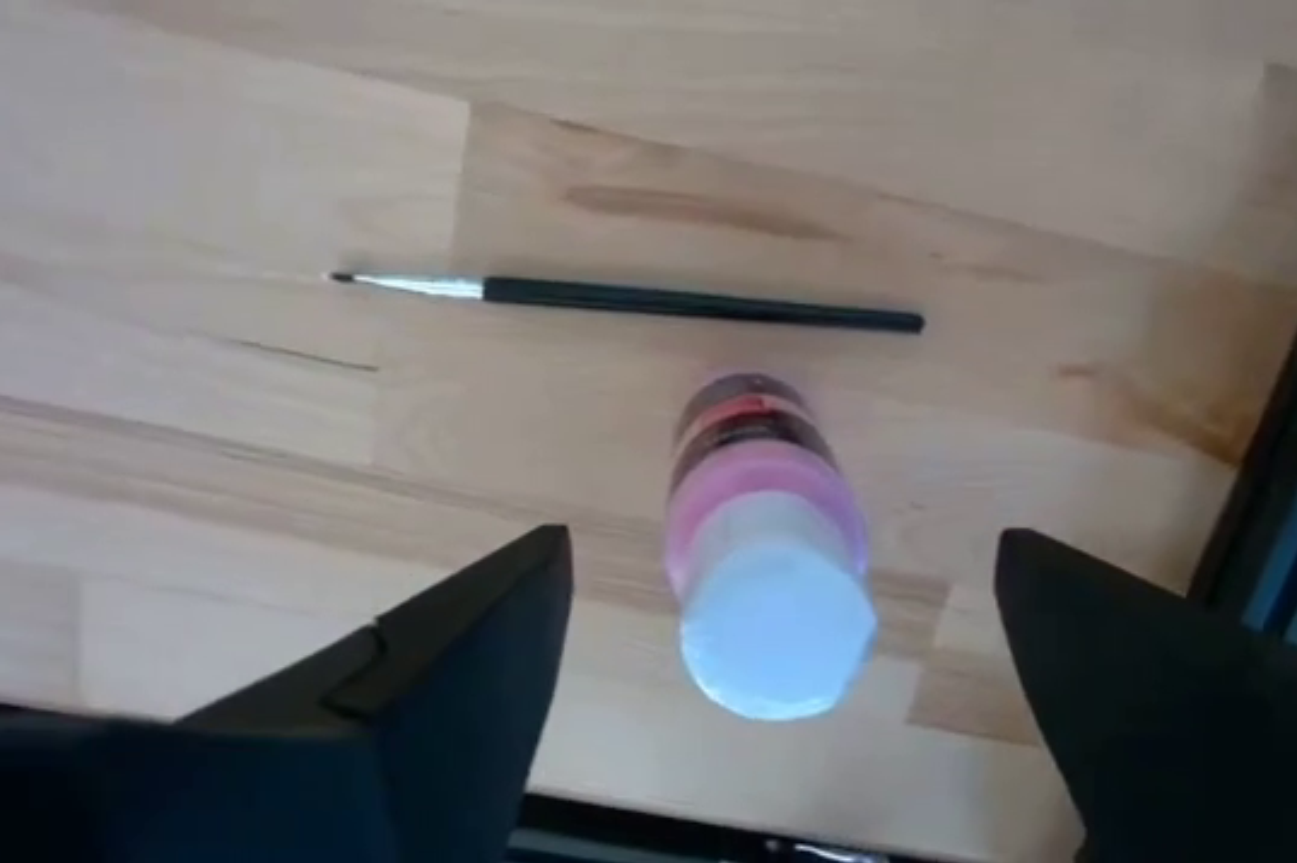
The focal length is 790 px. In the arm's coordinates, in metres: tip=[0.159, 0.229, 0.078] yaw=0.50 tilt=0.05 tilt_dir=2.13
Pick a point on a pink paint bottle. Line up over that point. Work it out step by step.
Pink paint bottle: pixel (770, 567)
Where the gripper would land: (795, 560)
Gap right in the image ≈ -0.004 m
Gap up in the image ≈ 0.002 m
Image right, in the arm's axes = (cos(yaw), sin(yaw)) = (cos(0.50), sin(0.50)) = (0.878, 0.479)
Image up, in the arm's axes = (-sin(yaw), cos(yaw)) = (-0.479, 0.878)
Move = gap right × image right + gap up × image up = -0.004 × (0.878, 0.479) + 0.002 × (-0.479, 0.878) = (-0.004, 0.000) m
New position = tip + move = (0.159, 0.229) + (-0.004, 0.000) = (0.155, 0.229) m
Distance to move = √((-0.004)² + 0.000²) = 0.004 m
Lined up before moving (within 0.02 m)? 0.004 < 0.02, so yes
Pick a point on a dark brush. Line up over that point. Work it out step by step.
Dark brush: pixel (654, 300)
Where the gripper would land: (795, 560)
Gap right in the image ≈ -0.026 m
Gap up in the image ≈ 0.022 m
Image right, in the arm's axes = (cos(yaw), sin(yaw)) = (cos(0.50), sin(0.50)) = (0.878, 0.479)
Image up, in the arm's axes = (-sin(yaw), cos(yaw)) = (-0.479, 0.878)
Move = gap right × image right + gap up × image up = -0.026 × (0.878, 0.479) + 0.022 × (-0.479, 0.878) = (-0.033, 0.007) m
New position = tip + move = (0.159, 0.229) + (-0.033, 0.007) = (0.126, 0.236) m
Distance to move = √((-0.033)² + 0.007²) = 0.034 m
Lined up before moving (within 0.02 m)? 0.034 ≥ 0.02, so no
